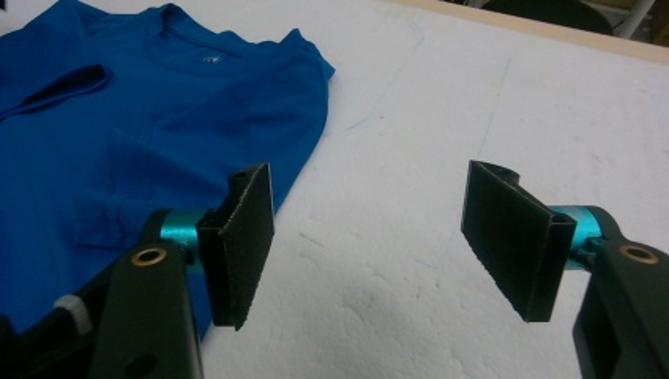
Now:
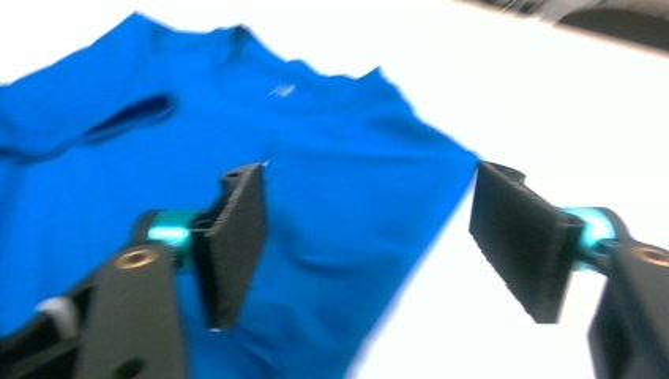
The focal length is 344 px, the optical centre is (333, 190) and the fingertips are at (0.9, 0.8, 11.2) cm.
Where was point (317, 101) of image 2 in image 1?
[246, 64]
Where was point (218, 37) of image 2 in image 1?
[150, 14]
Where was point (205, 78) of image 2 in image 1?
[140, 51]
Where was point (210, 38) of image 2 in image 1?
[142, 16]
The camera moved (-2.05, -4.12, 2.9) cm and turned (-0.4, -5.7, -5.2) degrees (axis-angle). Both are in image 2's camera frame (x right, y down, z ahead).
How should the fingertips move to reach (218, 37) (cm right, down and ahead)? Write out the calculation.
In image 1: (150, 14)
Lens distortion: small
Corrected for the turn = (150, 14) rotated by (0.4, 5.7, 5.2) degrees = (207, 5)
Parallax in y = 5 − 37 = -32 px
Pixels from centre = 5 − 190 = -185 px
Depth = (focal length × move down − pixels from centre × move ahead) ÷ parallax = (344 × (-4.12) − (-185) × 2.9) ÷ (-32) = (-1417.28 − (-536.5)) ÷ (-32) = -880.78 ÷ (-32) = 27.5 cm
Right of the camera = (x − centre x) × depth ÷ focal length = (218 − 333) × 27.5 ÷ 344 = -9.2 cm
Down from the camera = (y − centre y) × depth ÷ focal length = (37 − 190) × 27.5 ÷ 344 = -12.2 cm
Offset = (right, down, depth) − fingertips = (-9.2, -12.2, 27.5) − (0.9, 0.8, 11.2) = (-10.1, -13.0, 16.3) cm
Would closing now pinch that exact spot? no
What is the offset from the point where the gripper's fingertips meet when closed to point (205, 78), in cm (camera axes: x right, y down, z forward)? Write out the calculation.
In image 1: (140, 51)
Lens distortion: small
Corrected for the turn = (140, 51) rotated by (0.4, 5.7, 5.2) degrees = (195, 40)
Parallax in y = 40 − 78 = -38 px
Pixels from centre = 40 − 190 = -150 px
Depth = (focal length × move down − pixels from centre × move ahead) ÷ parallax = (344 × (-4.12) − (-150) × 2.9) ÷ (-38) = (-1417.28 − (-435)) ÷ (-38) = -982.28 ÷ (-38) = 25.8 cm
Right of the camera = (x − centre x) × depth ÷ focal length = (205 − 333) × 25.8 ÷ 344 = -9.6 cm
Down from the camera = (y − centre y) × depth ÷ focal length = (78 − 190) × 25.8 ÷ 344 = -8.4 cm
Offset = (right, down, depth) − fingertips = (-9.6, -8.4, 25.8) − (0.9, 0.8, 11.2) = (-10.5, -9.2, 14.6) cm
Would closing now pinch that exact spot? no
